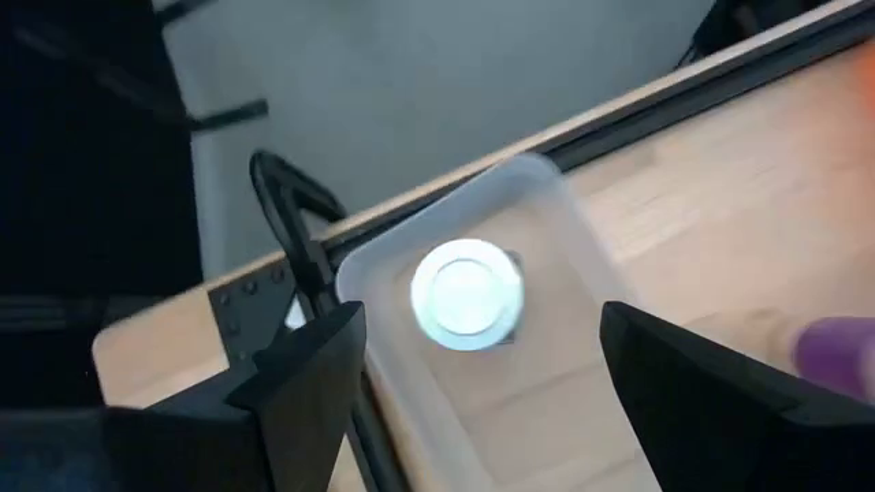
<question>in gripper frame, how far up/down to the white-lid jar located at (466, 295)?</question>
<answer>0.025 meters down</answer>
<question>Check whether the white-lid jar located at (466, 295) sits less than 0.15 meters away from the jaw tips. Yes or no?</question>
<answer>yes</answer>
